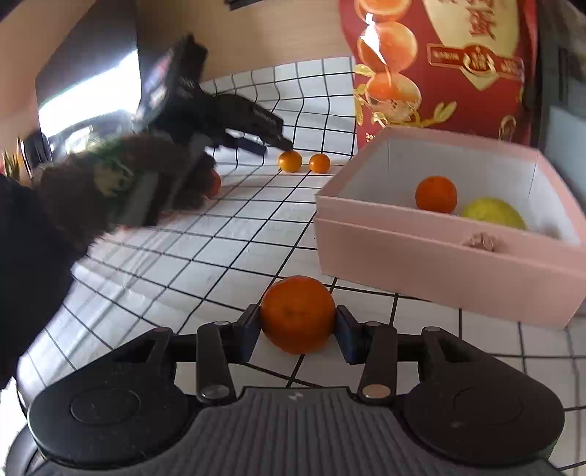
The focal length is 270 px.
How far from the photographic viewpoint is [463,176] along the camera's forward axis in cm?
27.3

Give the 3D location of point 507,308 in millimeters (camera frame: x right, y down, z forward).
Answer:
(139, 40, 137)

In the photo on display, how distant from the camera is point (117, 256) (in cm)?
29.1

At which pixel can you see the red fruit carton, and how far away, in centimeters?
[438,65], 22.9 centimeters

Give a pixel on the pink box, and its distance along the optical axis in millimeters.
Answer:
[438,257], 148 millimeters

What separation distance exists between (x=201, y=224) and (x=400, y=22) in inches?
13.68

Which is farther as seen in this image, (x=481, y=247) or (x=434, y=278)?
(x=434, y=278)

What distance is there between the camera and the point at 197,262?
25.3 cm

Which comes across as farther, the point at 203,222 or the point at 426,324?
the point at 203,222

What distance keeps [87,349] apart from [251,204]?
9.70 inches

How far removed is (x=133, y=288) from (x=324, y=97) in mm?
407

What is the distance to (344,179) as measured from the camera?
20.5 cm

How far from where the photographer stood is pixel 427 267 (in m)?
0.16

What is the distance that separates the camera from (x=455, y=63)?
0.707ft

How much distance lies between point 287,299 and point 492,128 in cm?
30.1

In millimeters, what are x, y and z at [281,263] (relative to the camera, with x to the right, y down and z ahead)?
(-13, 13, 233)

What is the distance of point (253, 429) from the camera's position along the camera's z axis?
0.04 meters

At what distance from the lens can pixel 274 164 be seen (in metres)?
0.43

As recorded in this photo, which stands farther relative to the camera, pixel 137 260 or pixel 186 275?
pixel 137 260
